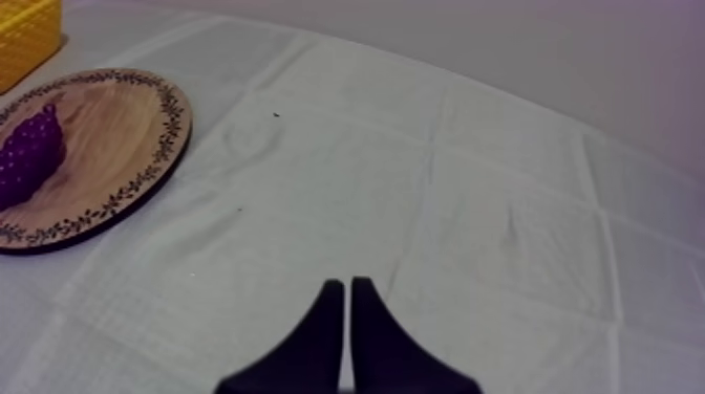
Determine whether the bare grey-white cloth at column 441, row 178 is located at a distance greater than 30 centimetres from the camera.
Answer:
yes
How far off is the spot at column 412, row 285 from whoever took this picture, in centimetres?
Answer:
31.3 centimetres
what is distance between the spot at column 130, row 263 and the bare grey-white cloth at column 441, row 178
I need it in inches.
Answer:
11.6 inches
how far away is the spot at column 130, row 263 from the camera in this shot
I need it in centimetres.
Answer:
26.6 centimetres
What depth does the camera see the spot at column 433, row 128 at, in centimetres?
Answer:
46.7 centimetres
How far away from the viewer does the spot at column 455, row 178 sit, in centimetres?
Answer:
41.1 centimetres
